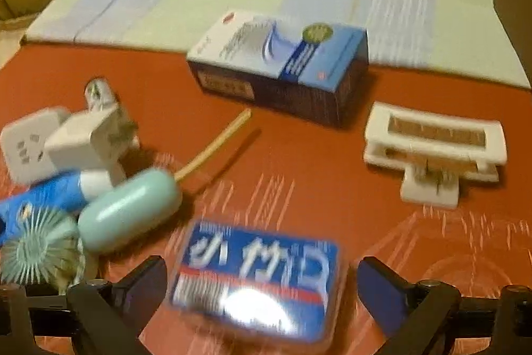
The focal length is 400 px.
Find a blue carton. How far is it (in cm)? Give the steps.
Position in the image: (264, 283)
Edges: (179, 265), (339, 299)
Span in the image = sqrt((339 - 179)^2 + (299 - 265)^2) = 164 px
True span ≈ 7.8 cm
Depth = focal length * true span / span in the image = 400 * 7.8 / 164 = 19.0 cm
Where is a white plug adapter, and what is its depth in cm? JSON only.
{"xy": [22, 137], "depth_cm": 25.8}
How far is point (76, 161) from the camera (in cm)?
24.0
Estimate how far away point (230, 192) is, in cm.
25.0
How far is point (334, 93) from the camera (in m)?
0.237
